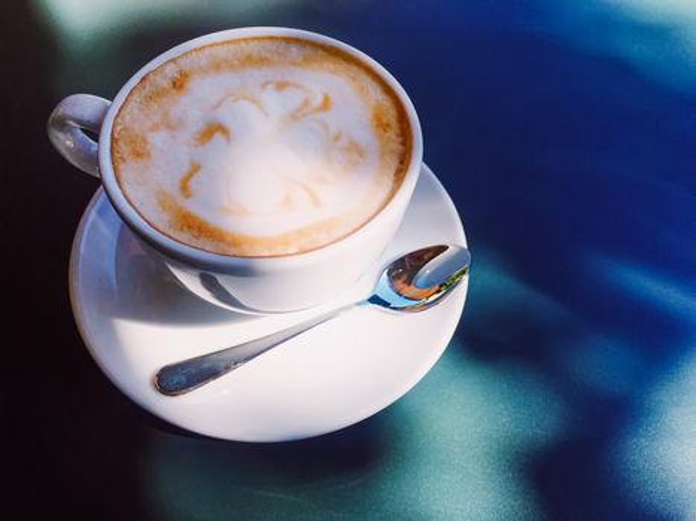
Calculate the distance from the metal spoon @ <389, 292> to the white ceramic cup @ <227, 268>. (in inches) 2.9 inches
Based on this photo, what's the distance between the coffee cup @ <254, 164> and the saucer @ <279, 377> in inches? 2.9 inches
If I drew a straight line from point <500, 380> to point <401, 155>, how long would it be in inches? 3.4 inches
Depth estimate for the saucer @ <279, 377>, please. (in inches) 13.4 inches
I'd like the distance from the camera to the metal spoon. (in inches) 14.4 inches
How far is point <32, 100> located from point <455, 389> in inches? 8.6 inches
Let me know the depth of the white ceramic cup @ <227, 268>. (in inches) 12.4 inches
